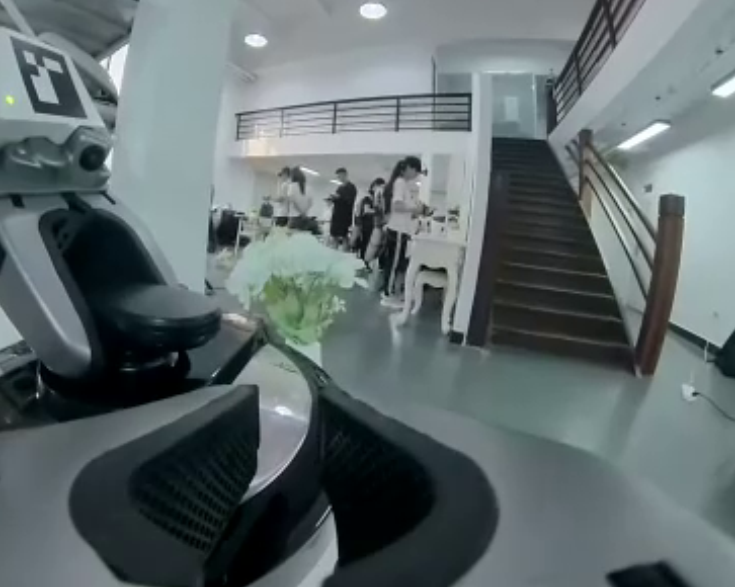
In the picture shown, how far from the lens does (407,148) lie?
6127 millimetres

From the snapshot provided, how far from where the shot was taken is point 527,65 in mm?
5274

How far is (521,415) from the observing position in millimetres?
1634

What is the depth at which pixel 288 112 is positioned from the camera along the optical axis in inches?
244.37

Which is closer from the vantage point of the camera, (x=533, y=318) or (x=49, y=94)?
(x=49, y=94)

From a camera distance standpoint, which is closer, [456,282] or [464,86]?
[456,282]

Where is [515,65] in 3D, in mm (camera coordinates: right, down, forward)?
(3416, -4560, 5351)

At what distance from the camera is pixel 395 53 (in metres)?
5.628

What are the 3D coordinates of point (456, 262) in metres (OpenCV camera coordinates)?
(0.734, -0.244, 2.555)

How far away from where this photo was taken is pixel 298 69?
5905 millimetres

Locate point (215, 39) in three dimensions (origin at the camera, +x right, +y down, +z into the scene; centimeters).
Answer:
(-44.7, -80.4, 67.8)

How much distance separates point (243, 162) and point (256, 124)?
107.1cm

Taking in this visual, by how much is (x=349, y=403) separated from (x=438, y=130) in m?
6.937

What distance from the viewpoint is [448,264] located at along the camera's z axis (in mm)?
2587

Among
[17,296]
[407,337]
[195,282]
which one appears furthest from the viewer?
[407,337]

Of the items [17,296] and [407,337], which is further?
[407,337]

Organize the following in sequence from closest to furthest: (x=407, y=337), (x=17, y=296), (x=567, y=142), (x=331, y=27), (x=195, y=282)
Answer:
(x=17, y=296), (x=195, y=282), (x=407, y=337), (x=567, y=142), (x=331, y=27)

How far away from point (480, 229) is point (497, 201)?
0.239 m

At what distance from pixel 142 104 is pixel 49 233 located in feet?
2.705

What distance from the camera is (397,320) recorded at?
9.360 feet

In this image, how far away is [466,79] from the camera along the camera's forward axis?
568.4cm

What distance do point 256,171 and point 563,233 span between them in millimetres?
5953

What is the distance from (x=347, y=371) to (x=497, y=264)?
134.2 centimetres
